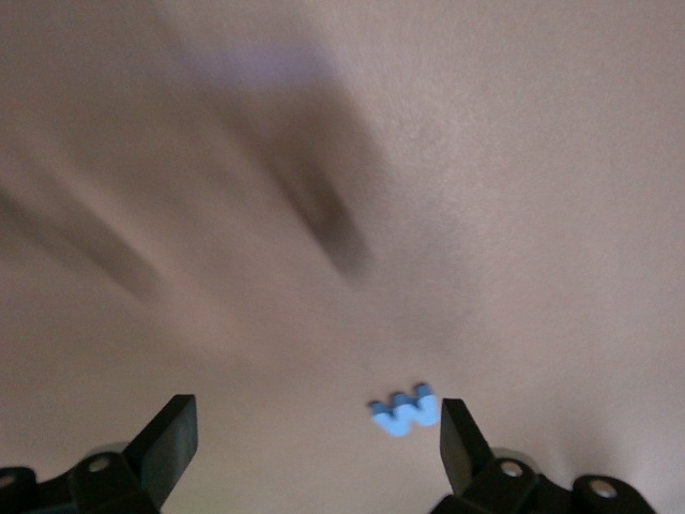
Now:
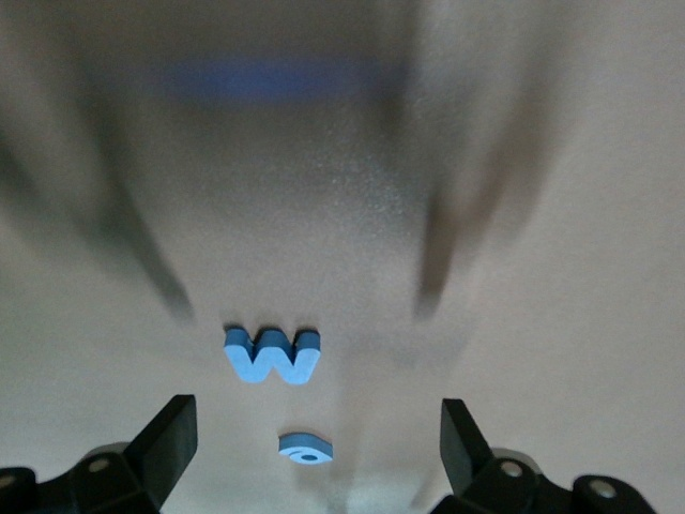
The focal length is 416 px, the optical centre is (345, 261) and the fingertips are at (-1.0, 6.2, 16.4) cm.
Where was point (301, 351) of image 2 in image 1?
[421, 400]
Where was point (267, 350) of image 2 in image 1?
[400, 409]
